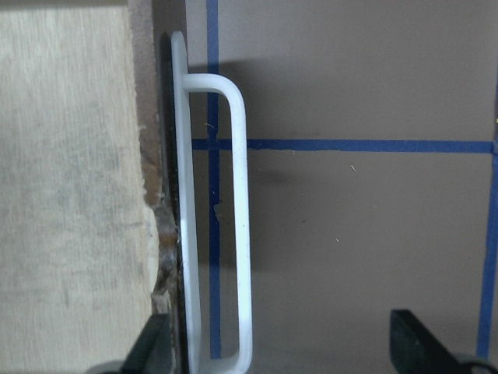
1. Should you shift left or right to be lined up with the handle near (185, 82)?
Left
2. How far should I advance the hand so its fingertips are level with the handle near (185, 82), in cm?
3.0 cm
3. I'd like to know the vertical offset, gripper frame, from my fingers' line to the handle near (185, 82). Measure in cm.
Up by 10.9 cm
